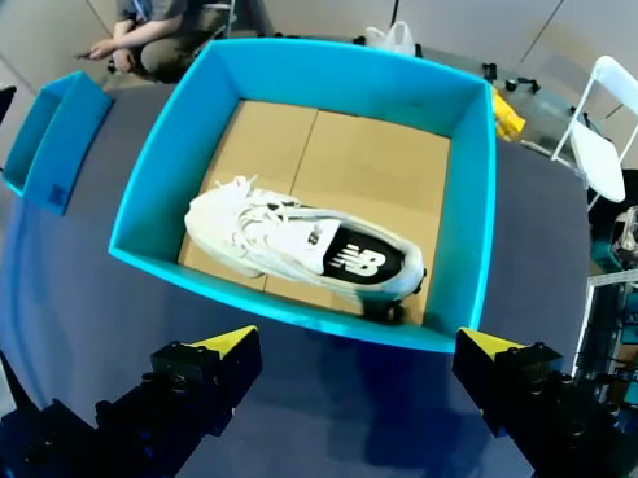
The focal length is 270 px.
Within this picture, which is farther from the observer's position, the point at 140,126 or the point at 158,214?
the point at 140,126

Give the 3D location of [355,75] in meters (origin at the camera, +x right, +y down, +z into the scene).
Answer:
(0.041, -0.209, 0.303)

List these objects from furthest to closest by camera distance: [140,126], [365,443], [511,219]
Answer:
[140,126] > [511,219] > [365,443]

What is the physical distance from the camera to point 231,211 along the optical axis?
0.959 ft

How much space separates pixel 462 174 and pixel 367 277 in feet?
0.56

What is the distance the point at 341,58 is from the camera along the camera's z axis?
0.919ft

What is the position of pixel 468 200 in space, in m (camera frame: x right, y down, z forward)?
(0.159, -0.042, 0.259)

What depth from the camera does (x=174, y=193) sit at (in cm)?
33.2

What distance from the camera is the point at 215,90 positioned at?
340mm

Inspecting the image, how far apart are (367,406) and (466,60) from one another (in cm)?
178.9

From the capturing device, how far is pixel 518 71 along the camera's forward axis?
3.704ft

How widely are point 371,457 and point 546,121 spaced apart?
1985 millimetres

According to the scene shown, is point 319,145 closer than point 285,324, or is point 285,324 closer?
point 285,324

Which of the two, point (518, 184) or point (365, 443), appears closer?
point (365, 443)

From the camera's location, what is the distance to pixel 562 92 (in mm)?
1090

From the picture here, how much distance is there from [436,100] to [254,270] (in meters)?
0.31

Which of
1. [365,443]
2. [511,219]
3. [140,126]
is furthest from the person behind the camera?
[140,126]

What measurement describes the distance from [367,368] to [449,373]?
0.11 meters

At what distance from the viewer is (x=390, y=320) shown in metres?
0.33

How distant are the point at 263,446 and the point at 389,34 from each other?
1.55 m

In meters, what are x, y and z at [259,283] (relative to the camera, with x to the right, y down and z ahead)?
(-0.078, 0.058, 0.352)

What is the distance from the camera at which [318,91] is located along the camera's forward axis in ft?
1.16

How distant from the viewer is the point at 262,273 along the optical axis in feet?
1.12
